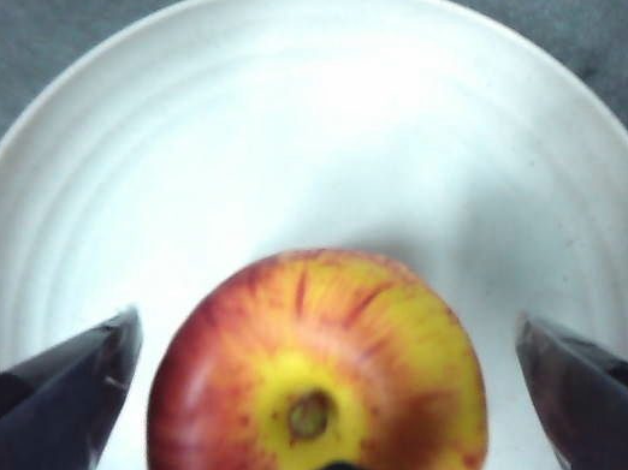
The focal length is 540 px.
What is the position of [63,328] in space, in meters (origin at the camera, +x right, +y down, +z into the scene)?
(-0.076, 0.028, 0.169)

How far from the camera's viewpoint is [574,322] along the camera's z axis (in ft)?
0.51

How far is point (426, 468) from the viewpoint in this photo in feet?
0.30

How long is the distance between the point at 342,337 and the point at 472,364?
25mm

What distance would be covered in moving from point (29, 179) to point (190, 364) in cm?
9.7

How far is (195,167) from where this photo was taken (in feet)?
0.57

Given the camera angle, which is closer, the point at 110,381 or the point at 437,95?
the point at 110,381

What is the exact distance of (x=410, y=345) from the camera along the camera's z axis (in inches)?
3.74

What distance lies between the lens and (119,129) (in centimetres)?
17.1

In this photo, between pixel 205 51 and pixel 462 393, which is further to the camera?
pixel 205 51

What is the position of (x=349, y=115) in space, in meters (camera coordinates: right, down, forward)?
(0.011, -0.038, 0.169)

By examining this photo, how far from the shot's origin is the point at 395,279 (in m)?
0.10

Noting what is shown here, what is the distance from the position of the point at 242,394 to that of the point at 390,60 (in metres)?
0.11

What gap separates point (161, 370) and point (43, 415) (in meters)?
0.02

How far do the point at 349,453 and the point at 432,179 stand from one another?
9.5 cm

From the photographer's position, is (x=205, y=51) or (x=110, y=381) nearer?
(x=110, y=381)

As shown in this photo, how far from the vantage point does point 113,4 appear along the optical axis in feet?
0.61

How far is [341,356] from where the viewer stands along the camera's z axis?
3.74 inches

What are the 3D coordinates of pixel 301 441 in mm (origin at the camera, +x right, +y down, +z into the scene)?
(-2, 36, 95)

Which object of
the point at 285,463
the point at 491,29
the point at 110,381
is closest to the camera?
the point at 285,463

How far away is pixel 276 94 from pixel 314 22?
2.6cm

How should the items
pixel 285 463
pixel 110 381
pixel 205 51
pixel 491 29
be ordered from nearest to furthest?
pixel 285 463, pixel 110 381, pixel 491 29, pixel 205 51

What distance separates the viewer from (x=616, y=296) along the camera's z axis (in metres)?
0.16
